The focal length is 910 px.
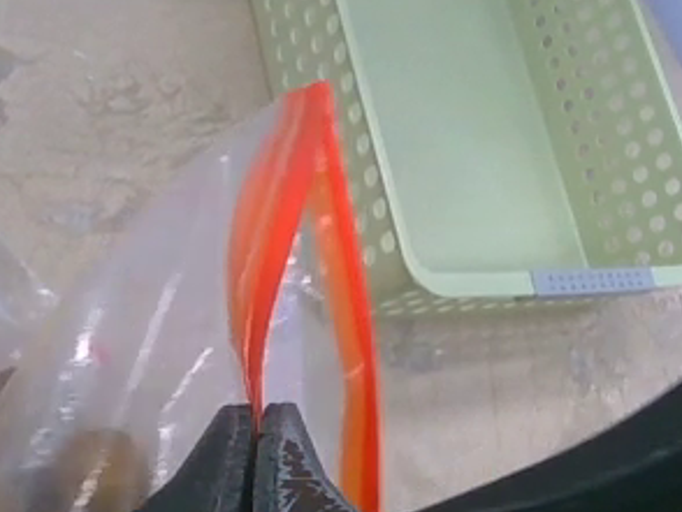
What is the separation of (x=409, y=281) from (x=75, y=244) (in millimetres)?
139

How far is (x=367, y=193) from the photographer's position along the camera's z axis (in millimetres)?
378

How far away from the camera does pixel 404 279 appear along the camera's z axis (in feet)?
1.183

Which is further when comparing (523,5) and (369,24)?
(523,5)

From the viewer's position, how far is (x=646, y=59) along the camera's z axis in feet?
1.646

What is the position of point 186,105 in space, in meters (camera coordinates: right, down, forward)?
(-0.074, -0.072, 0.430)

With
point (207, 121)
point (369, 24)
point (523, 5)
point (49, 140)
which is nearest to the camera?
point (49, 140)

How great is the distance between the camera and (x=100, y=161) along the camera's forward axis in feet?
1.292

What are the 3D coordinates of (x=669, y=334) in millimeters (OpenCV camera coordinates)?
(198, 48, 551)

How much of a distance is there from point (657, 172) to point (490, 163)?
0.297 ft

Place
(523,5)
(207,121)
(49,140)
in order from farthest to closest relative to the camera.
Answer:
(523,5), (207,121), (49,140)

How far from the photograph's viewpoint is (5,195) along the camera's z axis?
36.5cm

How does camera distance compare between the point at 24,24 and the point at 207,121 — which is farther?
the point at 207,121

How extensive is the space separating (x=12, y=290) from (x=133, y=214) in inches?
2.53

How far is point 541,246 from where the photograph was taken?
51.8 cm

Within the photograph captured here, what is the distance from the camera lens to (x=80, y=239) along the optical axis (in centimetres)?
37.5

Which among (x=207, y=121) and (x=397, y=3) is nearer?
(x=207, y=121)

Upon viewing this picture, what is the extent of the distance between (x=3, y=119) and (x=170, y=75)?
0.087m

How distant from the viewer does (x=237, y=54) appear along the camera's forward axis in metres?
0.458

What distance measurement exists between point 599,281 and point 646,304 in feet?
0.531

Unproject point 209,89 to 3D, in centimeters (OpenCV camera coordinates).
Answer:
(-6.4, -8.1, 44.0)

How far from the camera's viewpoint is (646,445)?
0.141m

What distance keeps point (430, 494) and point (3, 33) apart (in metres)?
0.284
